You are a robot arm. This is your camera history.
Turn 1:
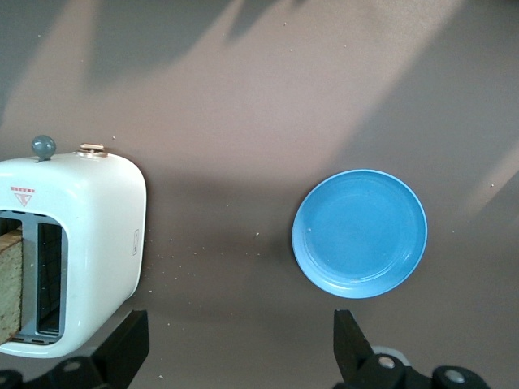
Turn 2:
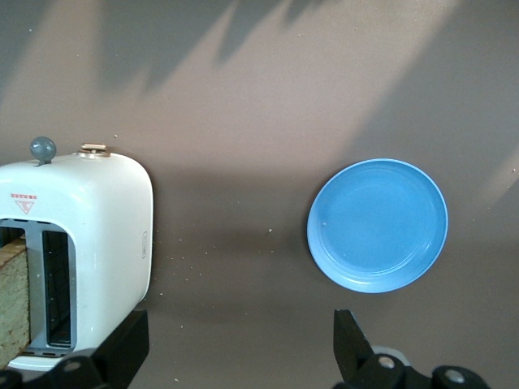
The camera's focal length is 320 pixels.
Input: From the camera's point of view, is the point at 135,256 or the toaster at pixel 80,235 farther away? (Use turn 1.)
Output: The point at 135,256, I'd say.
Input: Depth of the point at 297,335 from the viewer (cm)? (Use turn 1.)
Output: Approximately 52.0 cm.
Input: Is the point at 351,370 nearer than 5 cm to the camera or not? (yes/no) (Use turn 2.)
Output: no
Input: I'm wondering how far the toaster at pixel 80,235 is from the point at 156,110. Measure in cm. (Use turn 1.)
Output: I'd say 21.7 cm.
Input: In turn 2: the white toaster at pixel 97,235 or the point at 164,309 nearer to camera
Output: I'd say the white toaster at pixel 97,235.
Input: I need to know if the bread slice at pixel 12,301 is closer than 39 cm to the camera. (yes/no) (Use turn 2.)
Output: yes
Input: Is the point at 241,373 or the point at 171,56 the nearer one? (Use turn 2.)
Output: The point at 171,56 is in front.
